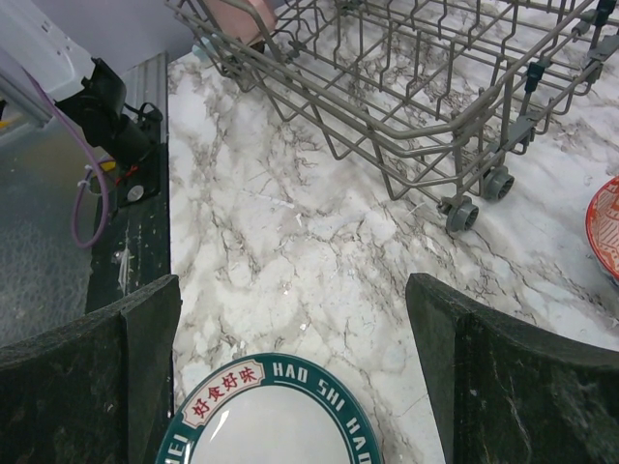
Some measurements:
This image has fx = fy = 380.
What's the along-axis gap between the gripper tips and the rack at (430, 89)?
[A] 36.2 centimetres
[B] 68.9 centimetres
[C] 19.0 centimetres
A
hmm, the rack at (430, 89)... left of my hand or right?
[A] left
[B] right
B
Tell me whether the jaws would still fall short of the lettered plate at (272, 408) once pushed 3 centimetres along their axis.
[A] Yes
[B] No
B
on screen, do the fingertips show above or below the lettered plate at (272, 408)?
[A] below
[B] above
B
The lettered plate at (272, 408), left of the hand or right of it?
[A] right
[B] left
B
